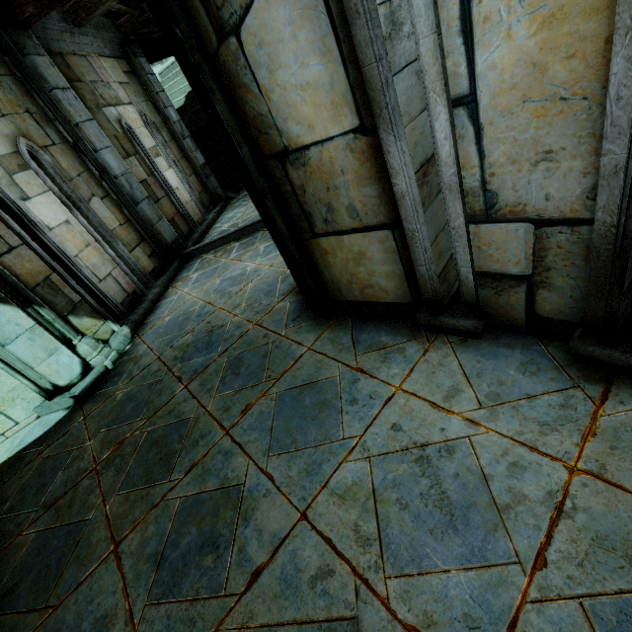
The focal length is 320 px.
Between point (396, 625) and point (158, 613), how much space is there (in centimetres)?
124

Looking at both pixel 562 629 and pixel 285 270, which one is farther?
pixel 285 270

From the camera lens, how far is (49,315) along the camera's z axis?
3.71 meters

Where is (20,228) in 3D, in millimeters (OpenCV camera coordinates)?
(-3598, -1063, 3844)

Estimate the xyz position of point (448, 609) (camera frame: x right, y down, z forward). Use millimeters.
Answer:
(516, 1142, 1229)

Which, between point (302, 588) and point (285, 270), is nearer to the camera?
point (302, 588)

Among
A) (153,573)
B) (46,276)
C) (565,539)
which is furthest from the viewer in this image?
(46,276)

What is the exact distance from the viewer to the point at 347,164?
6.25 ft

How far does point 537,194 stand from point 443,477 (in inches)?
56.0

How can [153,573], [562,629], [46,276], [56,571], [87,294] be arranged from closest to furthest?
1. [562,629]
2. [153,573]
3. [56,571]
4. [46,276]
5. [87,294]

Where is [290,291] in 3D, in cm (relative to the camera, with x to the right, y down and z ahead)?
(-29, -28, 370)

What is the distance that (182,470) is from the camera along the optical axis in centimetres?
230

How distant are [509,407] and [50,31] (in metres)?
8.30

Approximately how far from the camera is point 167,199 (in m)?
7.00

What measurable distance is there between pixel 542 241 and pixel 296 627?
211cm

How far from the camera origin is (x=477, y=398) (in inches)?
71.7

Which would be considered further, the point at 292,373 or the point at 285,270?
the point at 285,270

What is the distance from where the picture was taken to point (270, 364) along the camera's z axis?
2824mm

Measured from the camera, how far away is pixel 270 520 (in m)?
1.77

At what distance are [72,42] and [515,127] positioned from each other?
793cm

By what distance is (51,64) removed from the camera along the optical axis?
487 cm

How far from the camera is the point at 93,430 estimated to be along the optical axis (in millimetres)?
3174

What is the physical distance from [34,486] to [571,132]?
4515 mm
